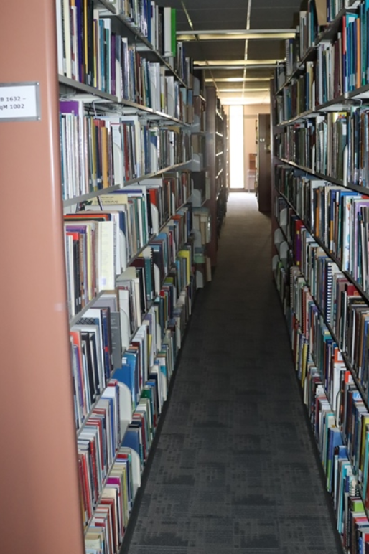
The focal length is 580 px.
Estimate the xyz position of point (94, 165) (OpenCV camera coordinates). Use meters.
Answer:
(-0.33, -0.40, 2.10)

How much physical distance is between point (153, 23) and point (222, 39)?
3.51 meters

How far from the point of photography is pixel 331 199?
2.75 metres

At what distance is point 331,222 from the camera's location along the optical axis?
278cm

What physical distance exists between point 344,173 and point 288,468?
1.57 metres

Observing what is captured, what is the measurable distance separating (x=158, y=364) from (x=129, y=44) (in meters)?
1.83

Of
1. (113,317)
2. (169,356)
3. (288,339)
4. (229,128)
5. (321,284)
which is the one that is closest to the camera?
(113,317)

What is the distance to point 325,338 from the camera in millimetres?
2935

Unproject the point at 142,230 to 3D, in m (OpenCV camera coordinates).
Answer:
(-0.22, -0.24, 3.07)

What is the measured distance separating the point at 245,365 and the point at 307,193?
1.45 metres

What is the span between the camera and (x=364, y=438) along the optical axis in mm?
2048

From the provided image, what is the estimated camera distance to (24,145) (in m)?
1.51

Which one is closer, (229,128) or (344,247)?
(344,247)

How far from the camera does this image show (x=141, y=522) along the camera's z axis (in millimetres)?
2643

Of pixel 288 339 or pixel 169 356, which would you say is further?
pixel 288 339

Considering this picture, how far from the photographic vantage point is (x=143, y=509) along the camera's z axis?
108 inches

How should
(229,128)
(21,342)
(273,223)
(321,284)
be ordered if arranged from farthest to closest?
(229,128) > (273,223) > (321,284) > (21,342)

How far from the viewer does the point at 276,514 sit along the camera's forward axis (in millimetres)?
2667

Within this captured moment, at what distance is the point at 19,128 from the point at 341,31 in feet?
5.69

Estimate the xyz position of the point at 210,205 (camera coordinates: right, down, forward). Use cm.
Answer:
(33, -89, 723)

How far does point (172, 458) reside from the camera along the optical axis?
317 cm

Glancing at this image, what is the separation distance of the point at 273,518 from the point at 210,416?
1.06 metres

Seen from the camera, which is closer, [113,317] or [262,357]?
[113,317]
